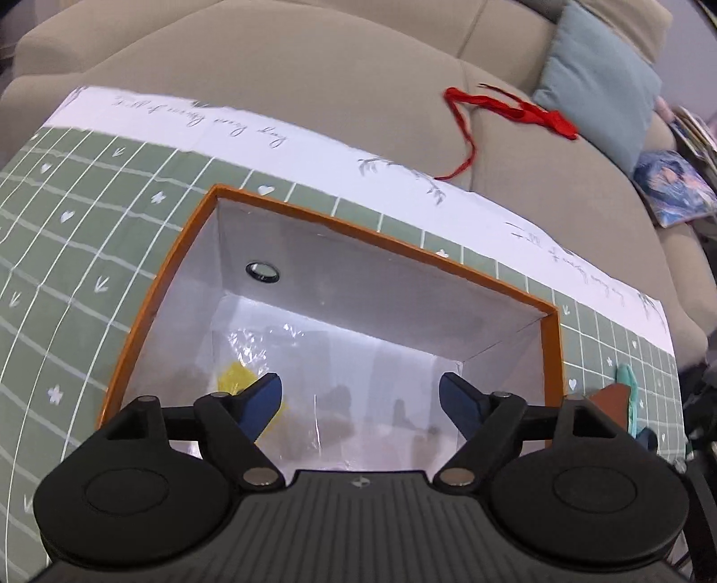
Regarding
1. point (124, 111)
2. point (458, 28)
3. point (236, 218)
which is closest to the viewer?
point (236, 218)

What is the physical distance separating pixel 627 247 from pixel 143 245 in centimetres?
78.6

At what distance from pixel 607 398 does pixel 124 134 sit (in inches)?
23.62

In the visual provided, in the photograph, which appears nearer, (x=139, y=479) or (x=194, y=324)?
(x=139, y=479)

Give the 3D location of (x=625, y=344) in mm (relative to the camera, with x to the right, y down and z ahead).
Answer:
(396, 69, 378)

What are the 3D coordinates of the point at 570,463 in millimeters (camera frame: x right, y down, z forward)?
(45, 35, 54)

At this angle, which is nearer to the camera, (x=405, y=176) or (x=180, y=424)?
(x=180, y=424)

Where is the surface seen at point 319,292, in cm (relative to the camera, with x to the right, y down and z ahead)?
(-2.5, -0.4, 21.2)

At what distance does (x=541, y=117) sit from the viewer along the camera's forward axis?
22.19 inches

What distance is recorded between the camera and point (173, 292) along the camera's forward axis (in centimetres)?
13.4

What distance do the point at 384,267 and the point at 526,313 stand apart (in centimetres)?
9.3

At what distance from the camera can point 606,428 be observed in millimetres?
66

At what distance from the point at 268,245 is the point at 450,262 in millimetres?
97

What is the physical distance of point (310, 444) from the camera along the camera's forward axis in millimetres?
208

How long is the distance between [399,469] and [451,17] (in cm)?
102.7

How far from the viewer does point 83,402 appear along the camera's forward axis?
0.543 ft

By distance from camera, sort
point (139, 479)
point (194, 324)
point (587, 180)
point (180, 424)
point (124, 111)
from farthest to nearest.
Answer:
point (587, 180) → point (124, 111) → point (194, 324) → point (180, 424) → point (139, 479)

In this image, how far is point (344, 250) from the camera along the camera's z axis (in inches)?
6.74

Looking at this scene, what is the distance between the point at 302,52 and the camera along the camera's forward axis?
1.502 ft

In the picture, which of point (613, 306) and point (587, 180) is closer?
point (613, 306)

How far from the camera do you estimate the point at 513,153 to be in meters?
0.493

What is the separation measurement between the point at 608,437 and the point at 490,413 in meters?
0.039

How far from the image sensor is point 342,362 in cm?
24.0
